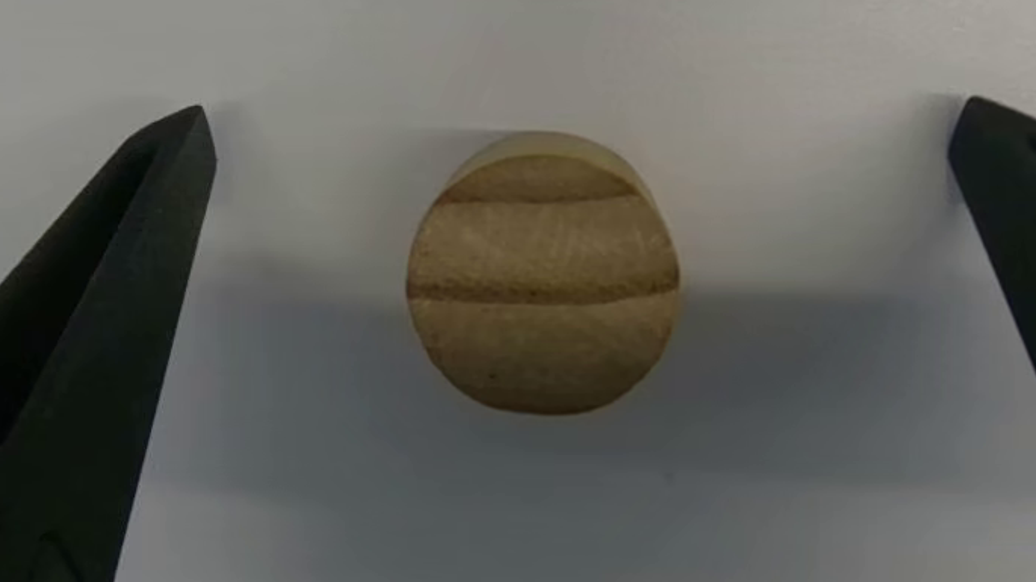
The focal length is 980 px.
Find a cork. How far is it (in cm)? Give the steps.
Pixel: (543, 274)
Opposite edges: (407, 273), (681, 273)
Apparent span = 681 - 407 = 274 px
Real span ≈ 3.1 cm
Depth = focal length * real span / apparent span = 980 * 3.1 / 274 = 11.1 cm
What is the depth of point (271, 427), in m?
0.145
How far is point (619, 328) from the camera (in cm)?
11.3
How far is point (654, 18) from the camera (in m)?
0.126
